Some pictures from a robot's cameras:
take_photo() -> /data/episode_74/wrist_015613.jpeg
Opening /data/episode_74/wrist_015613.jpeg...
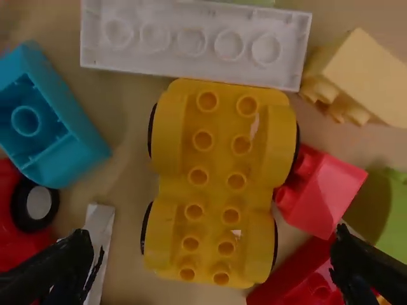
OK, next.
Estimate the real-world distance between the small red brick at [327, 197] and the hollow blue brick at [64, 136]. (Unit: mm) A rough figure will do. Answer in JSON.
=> {"result_mm": 116}
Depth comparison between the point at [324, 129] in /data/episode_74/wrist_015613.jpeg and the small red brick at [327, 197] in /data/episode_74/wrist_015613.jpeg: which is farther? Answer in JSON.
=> {"result": "point at [324, 129] in /data/episode_74/wrist_015613.jpeg"}
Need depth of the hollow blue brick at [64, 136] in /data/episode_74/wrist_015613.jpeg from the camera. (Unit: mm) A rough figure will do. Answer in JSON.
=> {"result_mm": 107}
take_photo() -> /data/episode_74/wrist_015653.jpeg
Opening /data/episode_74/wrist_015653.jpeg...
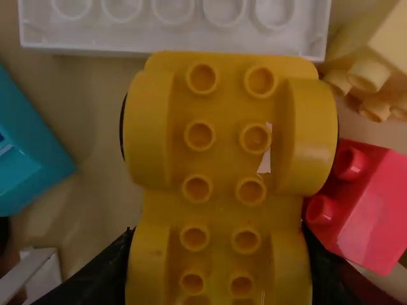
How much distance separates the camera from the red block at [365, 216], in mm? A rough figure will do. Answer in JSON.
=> {"result_mm": 70}
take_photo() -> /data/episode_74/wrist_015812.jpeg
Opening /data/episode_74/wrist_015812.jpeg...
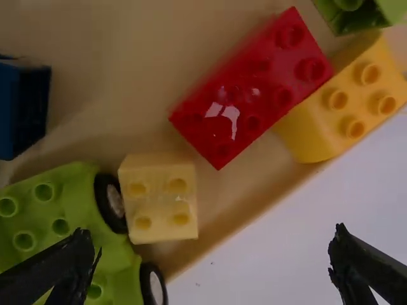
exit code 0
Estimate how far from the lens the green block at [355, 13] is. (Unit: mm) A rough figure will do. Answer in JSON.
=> {"result_mm": 103}
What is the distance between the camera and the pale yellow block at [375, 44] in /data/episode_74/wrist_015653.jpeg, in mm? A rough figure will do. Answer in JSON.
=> {"result_mm": 64}
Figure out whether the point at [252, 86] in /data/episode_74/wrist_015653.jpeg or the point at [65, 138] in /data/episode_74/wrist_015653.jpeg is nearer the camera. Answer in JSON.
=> {"result": "point at [252, 86] in /data/episode_74/wrist_015653.jpeg"}
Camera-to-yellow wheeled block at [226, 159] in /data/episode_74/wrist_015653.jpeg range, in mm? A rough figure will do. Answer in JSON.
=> {"result_mm": 71}
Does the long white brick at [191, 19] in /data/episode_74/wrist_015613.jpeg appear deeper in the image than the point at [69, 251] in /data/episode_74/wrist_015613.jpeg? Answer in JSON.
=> {"result": true}
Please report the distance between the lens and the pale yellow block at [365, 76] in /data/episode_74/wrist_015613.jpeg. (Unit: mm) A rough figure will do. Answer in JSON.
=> {"result_mm": 92}
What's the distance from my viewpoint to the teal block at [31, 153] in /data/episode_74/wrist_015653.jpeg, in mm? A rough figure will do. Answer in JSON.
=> {"result_mm": 76}
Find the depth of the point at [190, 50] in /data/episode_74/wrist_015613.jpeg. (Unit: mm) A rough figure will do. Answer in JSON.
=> {"result_mm": 110}
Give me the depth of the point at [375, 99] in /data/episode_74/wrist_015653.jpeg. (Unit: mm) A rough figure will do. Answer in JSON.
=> {"result_mm": 83}
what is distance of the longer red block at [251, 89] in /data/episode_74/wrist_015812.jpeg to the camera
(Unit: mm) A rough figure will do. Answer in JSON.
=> {"result_mm": 99}
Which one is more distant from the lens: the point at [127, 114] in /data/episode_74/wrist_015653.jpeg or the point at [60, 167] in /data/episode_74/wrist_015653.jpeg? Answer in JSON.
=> {"result": "point at [60, 167] in /data/episode_74/wrist_015653.jpeg"}
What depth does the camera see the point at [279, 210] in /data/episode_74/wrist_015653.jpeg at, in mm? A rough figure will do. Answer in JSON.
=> {"result_mm": 74}
